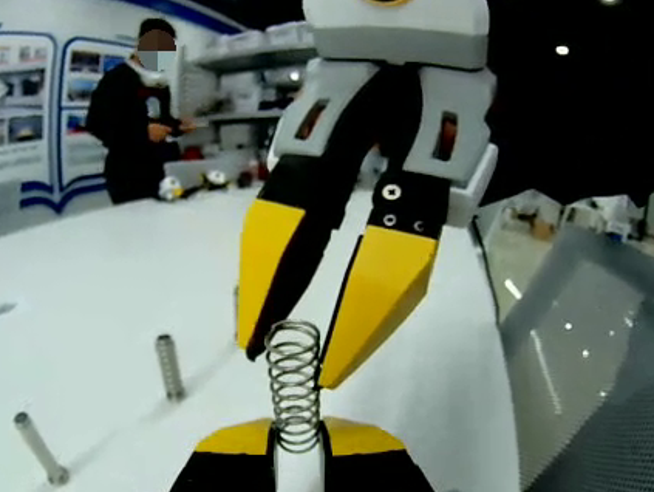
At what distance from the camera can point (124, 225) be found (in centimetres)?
74.4

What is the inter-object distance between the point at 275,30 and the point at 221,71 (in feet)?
3.049

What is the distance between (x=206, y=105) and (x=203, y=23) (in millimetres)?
899

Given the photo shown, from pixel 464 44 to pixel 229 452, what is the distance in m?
0.159

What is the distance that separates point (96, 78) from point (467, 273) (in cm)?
253.9

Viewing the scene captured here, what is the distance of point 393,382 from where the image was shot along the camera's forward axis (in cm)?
26.8

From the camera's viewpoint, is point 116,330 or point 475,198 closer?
point 475,198

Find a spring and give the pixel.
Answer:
(294, 372)

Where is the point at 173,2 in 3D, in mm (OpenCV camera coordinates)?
(-1284, -2247, 2117)

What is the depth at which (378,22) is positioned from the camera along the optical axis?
0.347 ft

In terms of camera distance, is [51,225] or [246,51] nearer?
[51,225]

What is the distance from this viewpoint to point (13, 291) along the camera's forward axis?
0.330 m

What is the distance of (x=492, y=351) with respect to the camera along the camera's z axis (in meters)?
0.317

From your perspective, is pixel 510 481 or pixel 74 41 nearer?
pixel 510 481

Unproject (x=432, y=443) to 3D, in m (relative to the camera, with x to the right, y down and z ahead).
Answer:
(0.081, 0.141, 0.199)

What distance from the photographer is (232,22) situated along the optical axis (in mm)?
2916

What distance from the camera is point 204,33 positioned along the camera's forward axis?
259.9 cm

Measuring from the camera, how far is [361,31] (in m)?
0.112
